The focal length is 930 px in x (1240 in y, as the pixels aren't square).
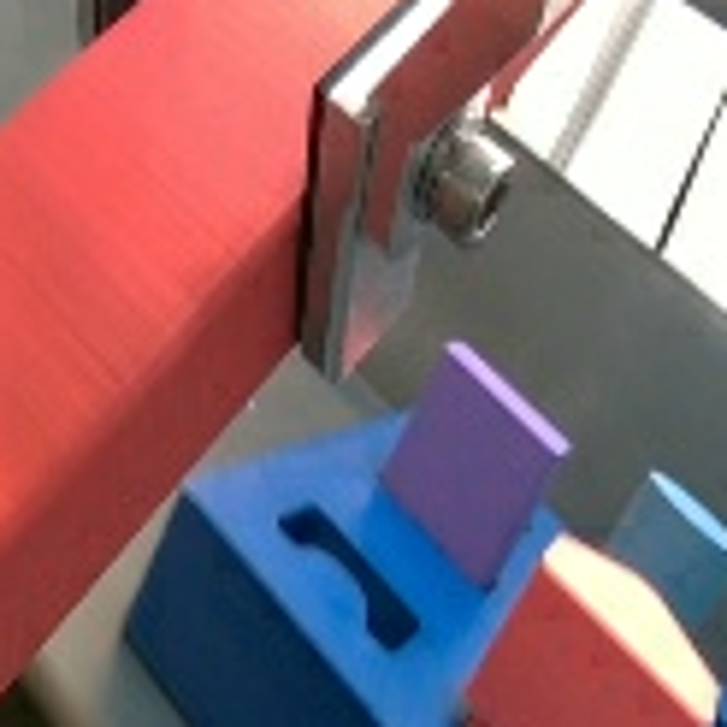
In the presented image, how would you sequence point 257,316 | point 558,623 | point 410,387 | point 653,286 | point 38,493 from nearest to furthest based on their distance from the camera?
point 38,493, point 257,316, point 558,623, point 653,286, point 410,387

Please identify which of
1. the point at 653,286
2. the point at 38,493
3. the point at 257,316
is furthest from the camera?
the point at 653,286

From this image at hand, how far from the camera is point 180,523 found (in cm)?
29.3

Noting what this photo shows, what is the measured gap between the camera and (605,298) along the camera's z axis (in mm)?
577

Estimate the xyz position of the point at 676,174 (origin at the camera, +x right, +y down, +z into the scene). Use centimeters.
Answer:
(19.7, -9.1, 63.8)

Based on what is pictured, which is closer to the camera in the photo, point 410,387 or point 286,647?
point 286,647

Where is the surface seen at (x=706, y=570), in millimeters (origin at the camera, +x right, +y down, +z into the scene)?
(135, 63, 398)

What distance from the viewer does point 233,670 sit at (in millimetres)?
287

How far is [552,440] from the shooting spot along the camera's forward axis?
1.179 feet

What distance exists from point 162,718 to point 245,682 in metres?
0.030

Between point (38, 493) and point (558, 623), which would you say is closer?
point (38, 493)

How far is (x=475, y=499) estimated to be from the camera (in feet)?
1.200

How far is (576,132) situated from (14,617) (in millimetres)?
602

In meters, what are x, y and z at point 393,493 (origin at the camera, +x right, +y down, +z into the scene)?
(0.011, 0.040, 0.381)

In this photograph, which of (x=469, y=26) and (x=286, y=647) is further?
(x=286, y=647)

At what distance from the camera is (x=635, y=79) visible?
25.94 inches

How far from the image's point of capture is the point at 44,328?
10.6 centimetres

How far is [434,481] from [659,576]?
3.98 inches

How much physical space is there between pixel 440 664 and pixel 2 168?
226 mm

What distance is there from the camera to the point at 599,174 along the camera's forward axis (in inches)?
25.91

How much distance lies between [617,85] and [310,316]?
1.906ft

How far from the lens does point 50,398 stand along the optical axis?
0.101m

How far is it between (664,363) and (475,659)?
28.2cm
